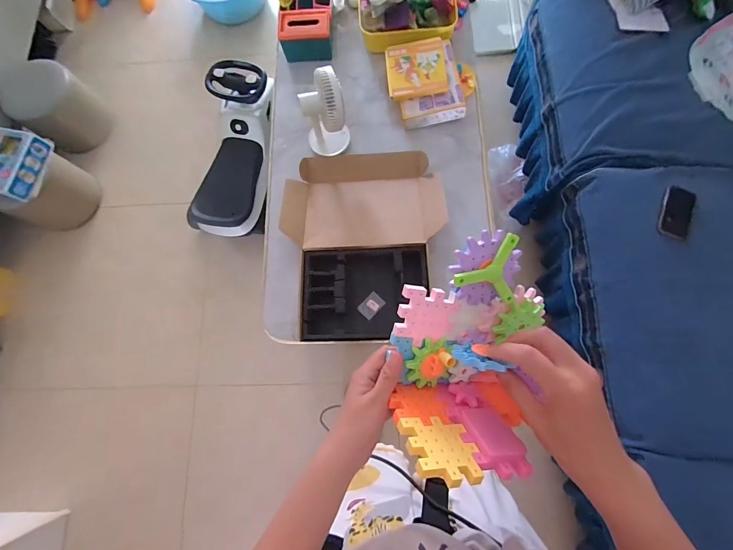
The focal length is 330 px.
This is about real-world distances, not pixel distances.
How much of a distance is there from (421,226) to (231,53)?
169.4cm

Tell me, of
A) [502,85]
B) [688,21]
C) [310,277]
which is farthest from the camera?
[502,85]

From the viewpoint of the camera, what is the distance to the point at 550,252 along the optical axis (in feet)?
3.925

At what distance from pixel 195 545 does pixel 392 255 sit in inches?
47.74

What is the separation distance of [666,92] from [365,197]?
3.268ft

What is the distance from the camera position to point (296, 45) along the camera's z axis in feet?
3.755

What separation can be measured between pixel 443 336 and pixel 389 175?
811mm

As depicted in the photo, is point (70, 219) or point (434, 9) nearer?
point (434, 9)

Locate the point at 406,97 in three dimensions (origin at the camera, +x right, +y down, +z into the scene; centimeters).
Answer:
(12.7, -56.8, 106.3)

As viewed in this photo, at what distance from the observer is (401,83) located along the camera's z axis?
41.60 inches

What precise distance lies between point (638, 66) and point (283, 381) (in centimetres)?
158.4

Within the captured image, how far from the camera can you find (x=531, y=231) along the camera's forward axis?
4.259 ft

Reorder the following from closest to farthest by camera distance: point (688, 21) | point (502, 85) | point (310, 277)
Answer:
point (310, 277)
point (688, 21)
point (502, 85)

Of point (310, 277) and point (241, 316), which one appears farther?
point (241, 316)

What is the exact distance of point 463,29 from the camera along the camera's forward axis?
1166 mm

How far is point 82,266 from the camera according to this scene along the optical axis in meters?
1.488

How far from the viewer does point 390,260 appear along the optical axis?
936 millimetres

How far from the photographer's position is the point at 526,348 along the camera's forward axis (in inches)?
10.48

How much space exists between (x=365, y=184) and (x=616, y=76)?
85.8 centimetres

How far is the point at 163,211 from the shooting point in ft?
4.862

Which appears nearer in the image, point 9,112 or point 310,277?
point 310,277

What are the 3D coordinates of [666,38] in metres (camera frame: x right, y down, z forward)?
(0.944, -0.744, 1.042)

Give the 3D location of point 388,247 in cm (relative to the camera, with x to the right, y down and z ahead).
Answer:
(6.3, -7.9, 94.4)
